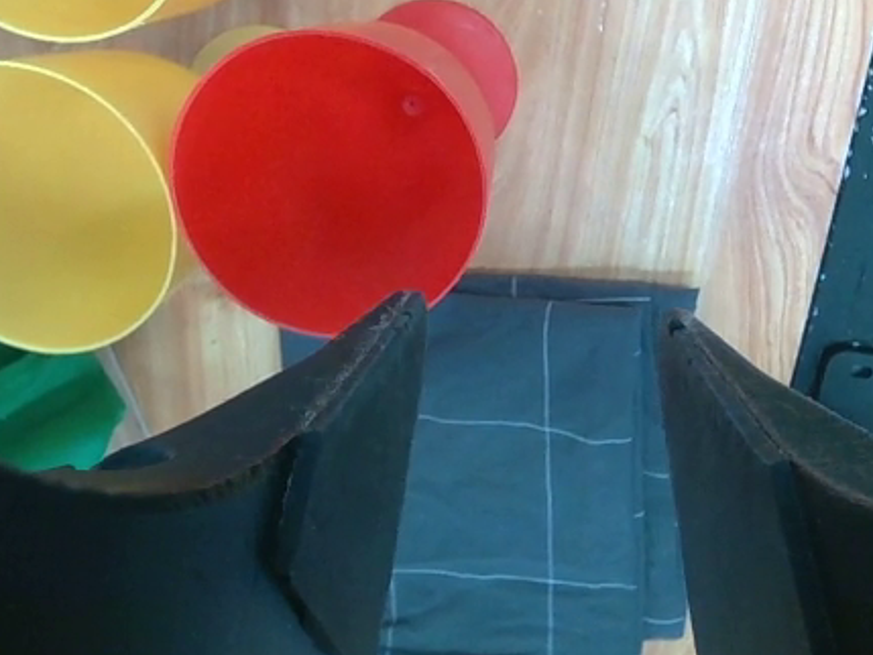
Q1. How far is it, along the gripper's heading, from the fingertips to the dark cloth @ (x=538, y=554)?
A1. approximately 4.7 cm

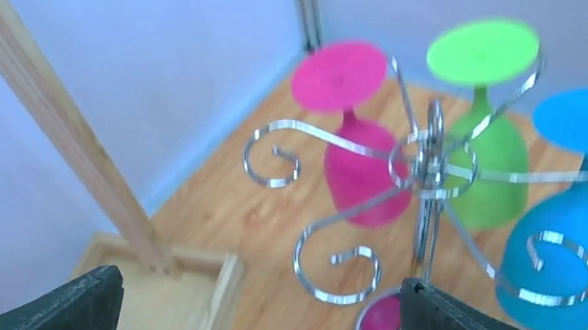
Q2. How far is it, along the gripper's heading, from the fingertips to the curled hook @ (x=546, y=236)?
A2. approximately 12.3 cm

